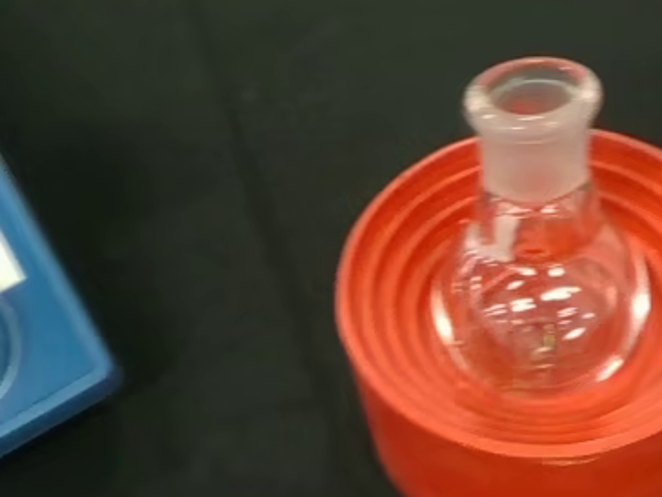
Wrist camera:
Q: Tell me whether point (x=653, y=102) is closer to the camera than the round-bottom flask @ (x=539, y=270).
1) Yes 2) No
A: 2)
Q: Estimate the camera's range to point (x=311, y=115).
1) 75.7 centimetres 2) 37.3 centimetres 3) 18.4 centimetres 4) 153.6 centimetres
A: 2)
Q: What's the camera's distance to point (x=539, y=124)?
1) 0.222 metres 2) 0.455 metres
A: 1)
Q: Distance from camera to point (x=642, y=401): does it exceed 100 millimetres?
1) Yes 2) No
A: 1)
